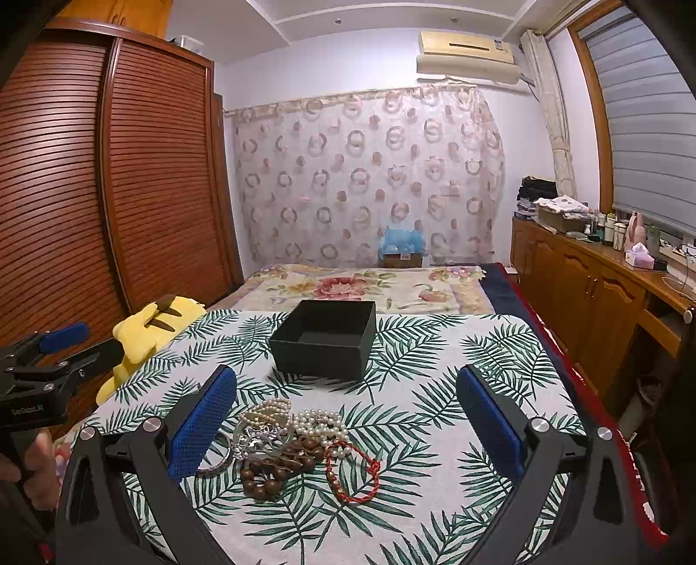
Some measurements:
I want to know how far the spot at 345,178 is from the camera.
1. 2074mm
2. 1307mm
1.
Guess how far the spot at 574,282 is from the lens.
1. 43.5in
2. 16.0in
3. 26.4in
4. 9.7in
1.
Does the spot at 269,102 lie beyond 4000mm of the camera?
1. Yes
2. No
2.
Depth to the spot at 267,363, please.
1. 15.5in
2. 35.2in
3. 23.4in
1.
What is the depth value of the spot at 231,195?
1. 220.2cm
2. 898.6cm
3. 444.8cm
1.
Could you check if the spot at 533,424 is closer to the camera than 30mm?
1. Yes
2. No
2.
